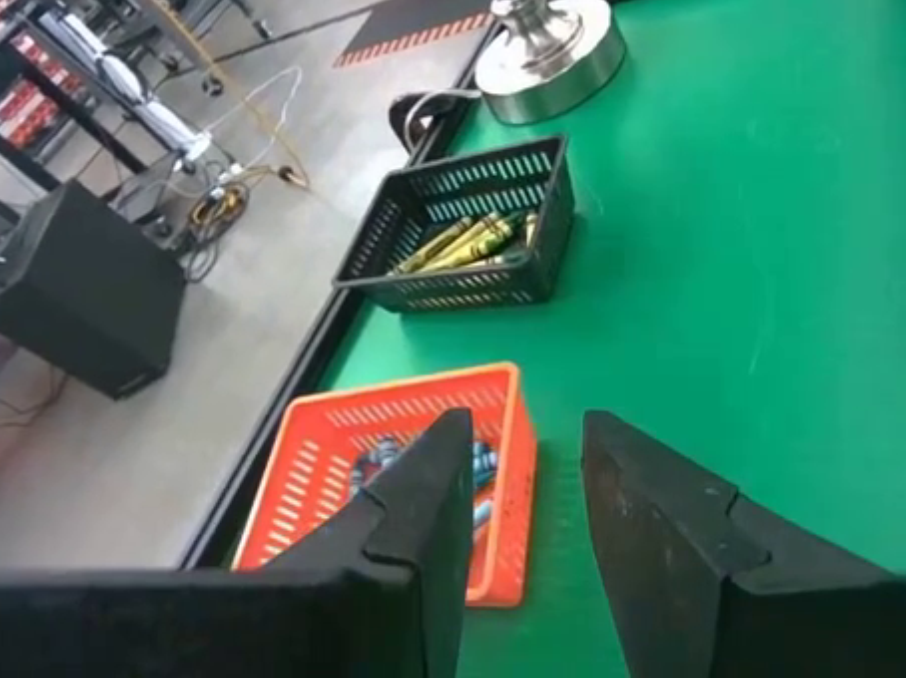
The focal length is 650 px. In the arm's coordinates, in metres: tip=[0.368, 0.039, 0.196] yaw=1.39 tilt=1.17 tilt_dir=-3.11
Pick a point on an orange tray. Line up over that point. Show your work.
Orange tray: pixel (338, 421)
Where the gripper would land: below the image
Gap right in the image ~ -0.180 m
Gap up in the image ~ 0.163 m
Image right, in the arm's axes = (cos(yaw), sin(yaw)) = (cos(1.39), sin(1.39)) = (0.180, 0.984)
Image up, in the arm's axes = (-sin(yaw), cos(yaw)) = (-0.984, 0.180)
Move = gap right * image right + gap up * image up = -0.180 * (0.180, 0.984) + 0.163 * (-0.984, 0.180) = (-0.193, -0.148) m
New position = tip + move = (0.368, 0.039) + (-0.193, -0.148) = (0.175, -0.109) m
Length of the move = sqrt((-0.193)**2 + (-0.148)**2) = 0.243 m
Already lined up (within 0.02 m)? 0.243 >= 0.02, so no
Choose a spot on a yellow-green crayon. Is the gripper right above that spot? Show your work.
Yellow-green crayon: pixel (446, 238)
Where the gripper would land: below the image
Gap right in the image ~ -0.119 m
Gap up in the image ~ 0.317 m
Image right, in the arm's axes = (cos(yaw), sin(yaw)) = (cos(1.39), sin(1.39)) = (0.180, 0.984)
Image up, in the arm's axes = (-sin(yaw), cos(yaw)) = (-0.984, 0.180)
Move = gap right * image right + gap up * image up = -0.119 * (0.180, 0.984) + 0.317 * (-0.984, 0.180) = (-0.333, -0.060) m
New position = tip + move = (0.368, 0.039) + (-0.333, -0.060) = (0.035, -0.021) m
Length of the move = sqrt((-0.333)**2 + (-0.060)**2) = 0.338 m
Lined up (within 0.02 m)? 0.338 >= 0.02, so no
